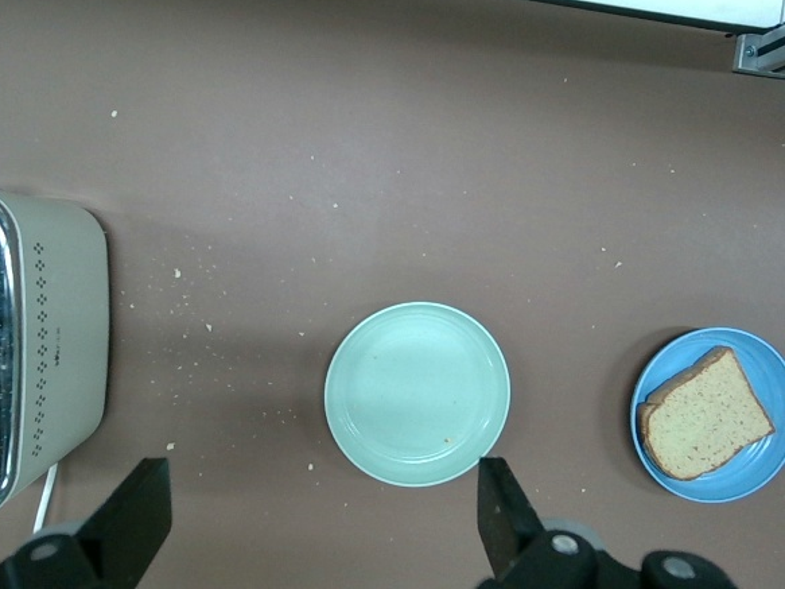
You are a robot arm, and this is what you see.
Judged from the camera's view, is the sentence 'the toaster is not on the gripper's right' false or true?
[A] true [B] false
A

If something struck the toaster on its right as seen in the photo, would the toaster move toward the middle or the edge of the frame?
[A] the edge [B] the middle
A

